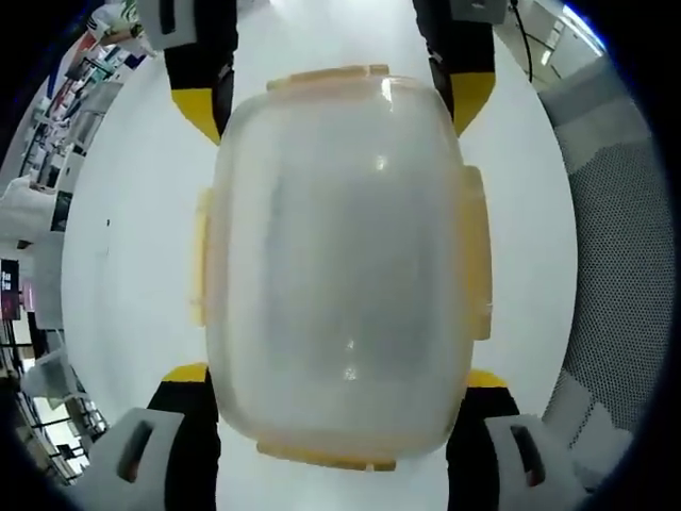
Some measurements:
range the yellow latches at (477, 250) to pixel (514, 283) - 10.0 cm.
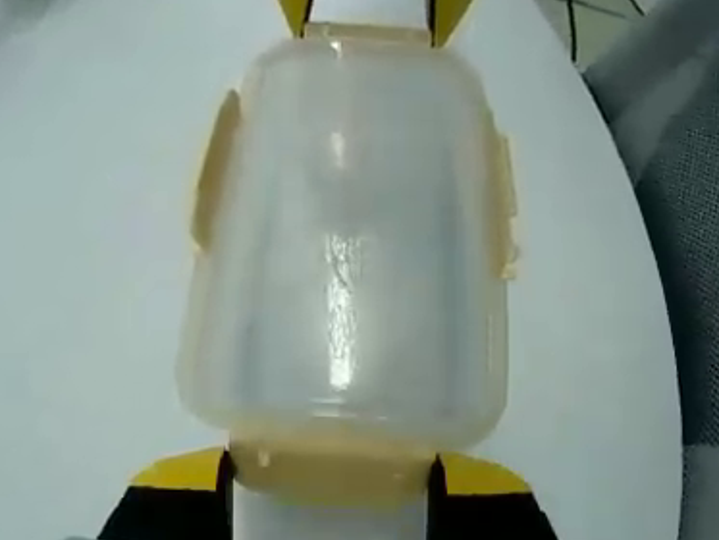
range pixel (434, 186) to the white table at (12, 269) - 28.3 cm.
